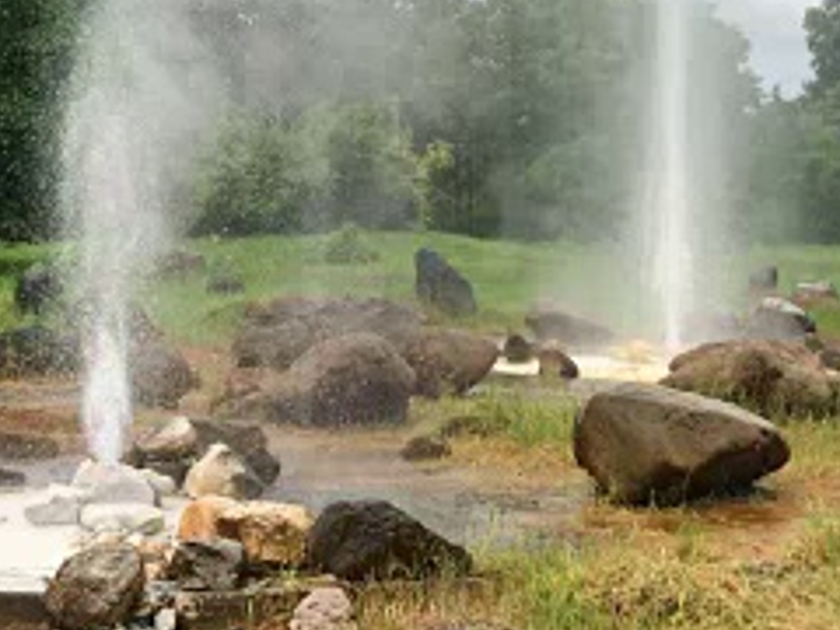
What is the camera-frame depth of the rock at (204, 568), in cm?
748.4
